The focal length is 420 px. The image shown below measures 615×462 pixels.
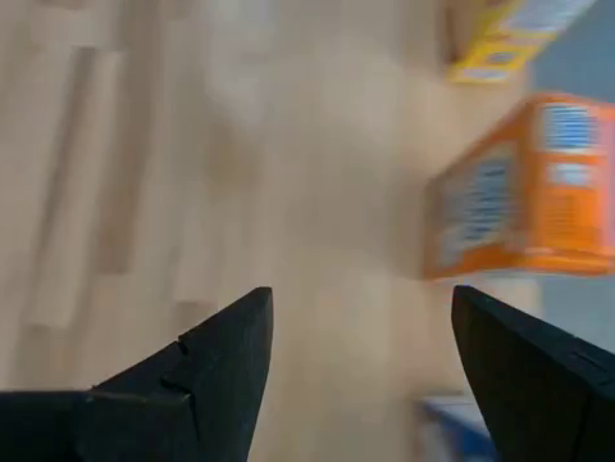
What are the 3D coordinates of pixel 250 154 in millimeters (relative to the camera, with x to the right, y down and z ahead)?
(-58, -79, 433)

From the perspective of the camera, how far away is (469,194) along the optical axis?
8.78 inches

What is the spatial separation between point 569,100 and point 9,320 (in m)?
0.45

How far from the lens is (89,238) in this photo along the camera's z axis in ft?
1.31

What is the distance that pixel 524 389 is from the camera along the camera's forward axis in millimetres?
71

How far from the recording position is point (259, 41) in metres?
0.46

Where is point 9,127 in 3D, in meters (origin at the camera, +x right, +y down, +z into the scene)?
(-0.287, -0.100, 0.411)

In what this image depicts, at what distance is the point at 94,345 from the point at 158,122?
0.22 metres

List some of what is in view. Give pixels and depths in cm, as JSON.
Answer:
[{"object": "orange box", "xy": [531, 186], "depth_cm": 16.7}]

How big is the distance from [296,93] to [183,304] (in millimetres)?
225

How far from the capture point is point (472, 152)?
0.23 metres

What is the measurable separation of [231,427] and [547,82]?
5.930 feet

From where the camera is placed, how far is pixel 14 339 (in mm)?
376

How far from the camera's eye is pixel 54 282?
1.274 ft

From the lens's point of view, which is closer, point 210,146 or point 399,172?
point 399,172

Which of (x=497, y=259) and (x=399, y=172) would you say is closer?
(x=497, y=259)

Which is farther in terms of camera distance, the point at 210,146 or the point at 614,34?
the point at 614,34

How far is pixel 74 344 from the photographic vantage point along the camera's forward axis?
1.247 ft
